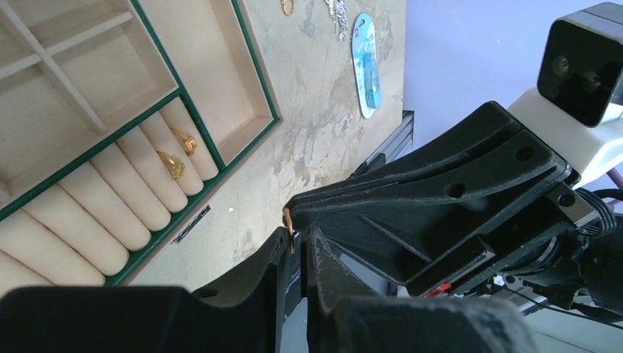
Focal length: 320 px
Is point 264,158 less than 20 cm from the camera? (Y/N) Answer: N.
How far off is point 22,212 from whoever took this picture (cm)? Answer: 13.7 cm.
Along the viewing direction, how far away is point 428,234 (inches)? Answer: 6.6 in.
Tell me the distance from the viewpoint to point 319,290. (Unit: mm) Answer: 75 mm.
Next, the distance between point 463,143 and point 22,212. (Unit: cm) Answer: 20.6 cm.
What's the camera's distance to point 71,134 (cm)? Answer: 15.6 cm.
